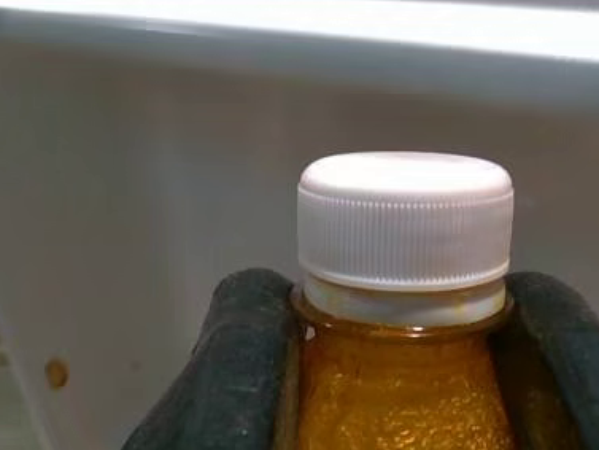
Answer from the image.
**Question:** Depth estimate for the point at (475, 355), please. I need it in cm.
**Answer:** 7.9 cm.

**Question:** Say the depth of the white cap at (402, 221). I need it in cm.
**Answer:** 7.1 cm.

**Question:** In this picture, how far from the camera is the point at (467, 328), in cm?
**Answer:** 7.6 cm.

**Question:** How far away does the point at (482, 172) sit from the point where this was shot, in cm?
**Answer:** 7.6 cm.

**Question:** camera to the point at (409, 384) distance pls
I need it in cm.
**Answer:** 7.7 cm.

